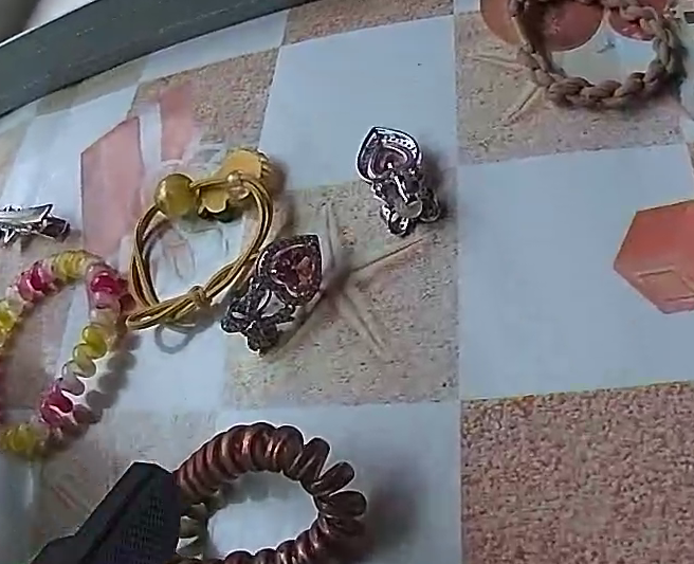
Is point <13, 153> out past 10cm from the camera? yep
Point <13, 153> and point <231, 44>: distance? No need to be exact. 11cm
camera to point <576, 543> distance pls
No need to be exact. 12cm
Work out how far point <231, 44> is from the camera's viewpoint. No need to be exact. 24cm
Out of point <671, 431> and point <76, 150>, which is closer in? point <671, 431>
